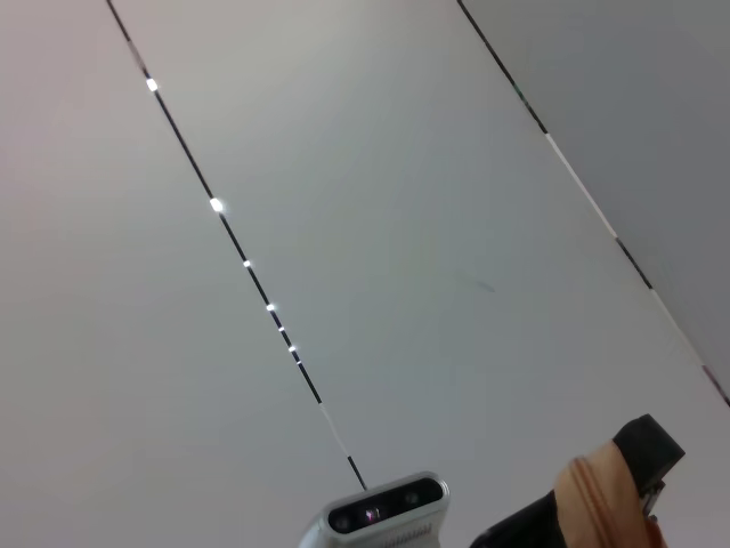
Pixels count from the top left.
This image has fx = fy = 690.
**Quick sanity check: the surface at 349,185 more than 2000 mm out from the camera? Answer yes or no.**
No

**How much distance separates the camera from the surface at 412,438? Answer in a sentence.**
Measured from the camera, the surface at 412,438 is 755 mm away.

**How far off is the surface at 349,185 from the surface at 378,217? Answer in a sentence.**
The segment joining the surface at 378,217 and the surface at 349,185 has a length of 52 mm.

**Estimate how far from the lens the surface at 378,217 is. Answer in a sentence.**
The surface at 378,217 appears at a camera distance of 809 mm.

**Compute the depth of the surface at 545,467 in camera coordinates. Tell me briefly.**
The camera depth at the surface at 545,467 is 751 mm.

